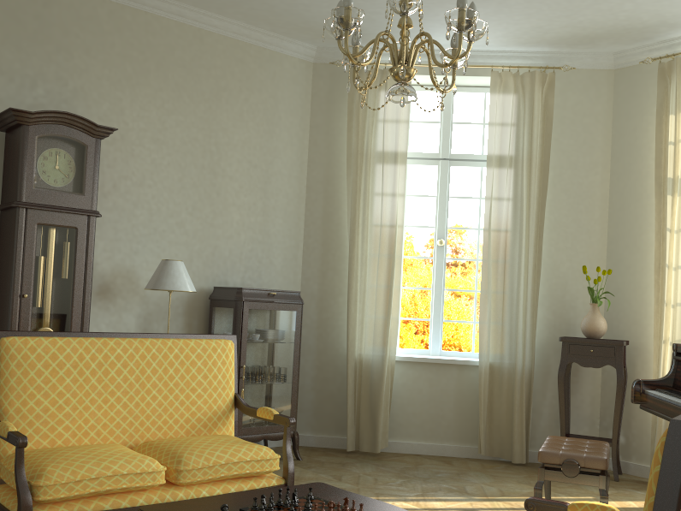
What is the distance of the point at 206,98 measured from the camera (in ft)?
20.7

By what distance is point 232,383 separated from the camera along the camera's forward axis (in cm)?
421

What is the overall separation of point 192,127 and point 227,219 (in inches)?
31.6

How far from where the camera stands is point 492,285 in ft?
21.8

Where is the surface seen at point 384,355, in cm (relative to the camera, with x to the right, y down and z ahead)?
(38, 86, 650)

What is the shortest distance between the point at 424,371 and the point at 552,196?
1.91 m

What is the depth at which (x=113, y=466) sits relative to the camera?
320 cm

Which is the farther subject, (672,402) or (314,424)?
(314,424)

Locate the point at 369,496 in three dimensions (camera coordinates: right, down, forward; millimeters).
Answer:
(196, 1639, 5120)

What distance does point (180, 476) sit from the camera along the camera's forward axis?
134 inches

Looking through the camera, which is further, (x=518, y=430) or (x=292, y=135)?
(x=292, y=135)

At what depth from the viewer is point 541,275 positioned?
671cm

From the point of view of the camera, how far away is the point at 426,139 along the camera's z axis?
7201 mm

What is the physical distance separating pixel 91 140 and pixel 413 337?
11.2 ft

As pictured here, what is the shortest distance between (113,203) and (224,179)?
1.01 m

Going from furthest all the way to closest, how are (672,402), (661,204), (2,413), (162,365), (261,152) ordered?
(261,152)
(661,204)
(672,402)
(162,365)
(2,413)

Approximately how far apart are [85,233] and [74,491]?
7.96 ft

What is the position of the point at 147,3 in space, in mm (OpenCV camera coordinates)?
(-1494, -1945, 5935)

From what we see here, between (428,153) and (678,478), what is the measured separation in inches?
227

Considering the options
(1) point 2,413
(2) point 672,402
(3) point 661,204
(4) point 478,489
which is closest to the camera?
(1) point 2,413

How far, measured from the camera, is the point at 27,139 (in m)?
4.90

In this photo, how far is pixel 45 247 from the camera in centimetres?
496
